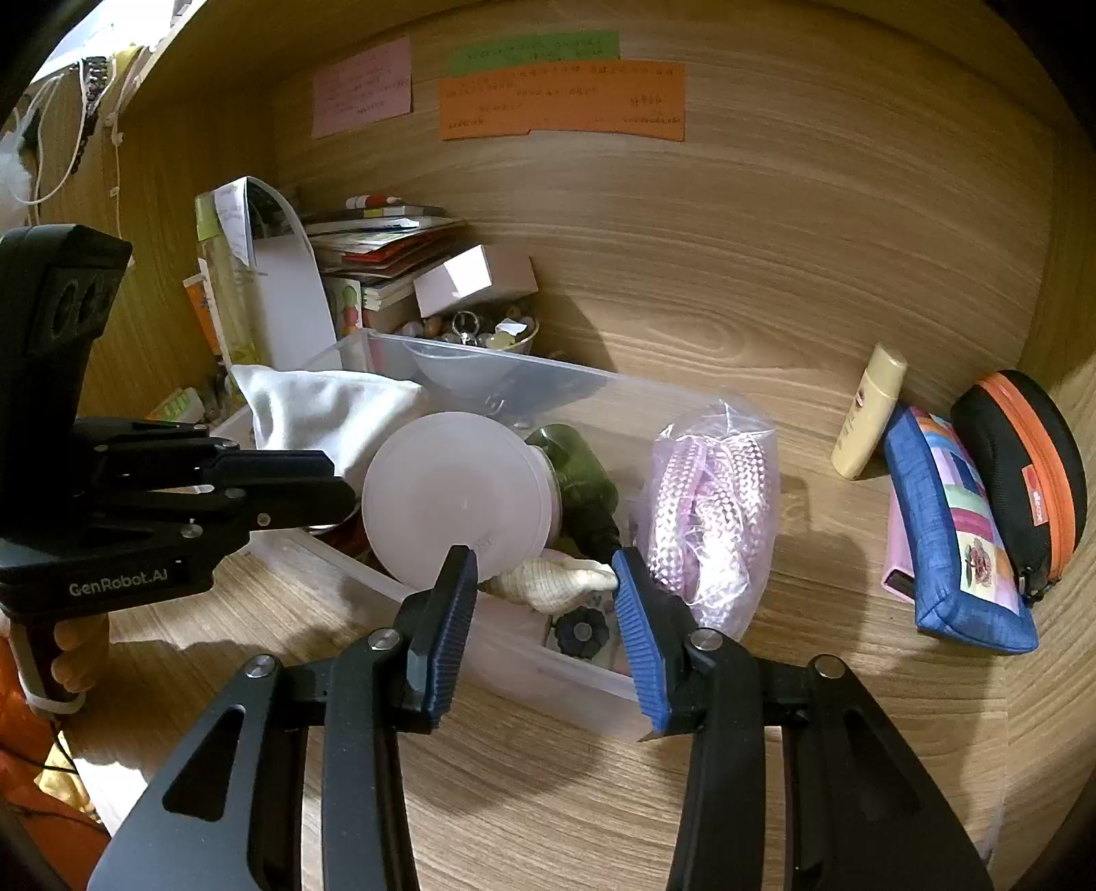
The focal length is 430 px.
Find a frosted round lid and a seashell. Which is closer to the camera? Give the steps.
Frosted round lid: pixel (454, 478), depth ≈ 13.8 cm
Seashell: pixel (549, 586), depth ≈ 11.1 cm
Compare the depths: 11.1 < 13.8
Answer: seashell
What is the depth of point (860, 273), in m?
0.22
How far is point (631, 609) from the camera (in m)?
0.10
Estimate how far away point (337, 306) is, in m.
0.30
